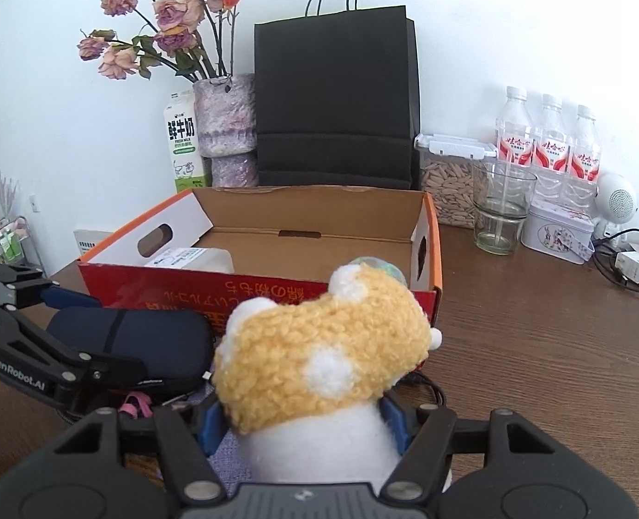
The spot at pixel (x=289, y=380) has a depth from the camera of 9.7cm.
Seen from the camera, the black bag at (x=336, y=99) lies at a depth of 47.6cm.
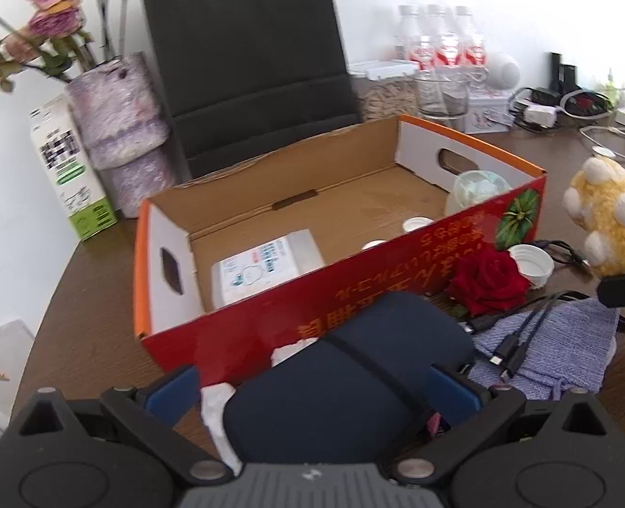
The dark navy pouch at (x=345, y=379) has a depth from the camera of 15.5cm.
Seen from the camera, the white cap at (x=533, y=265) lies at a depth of 24.3cm.
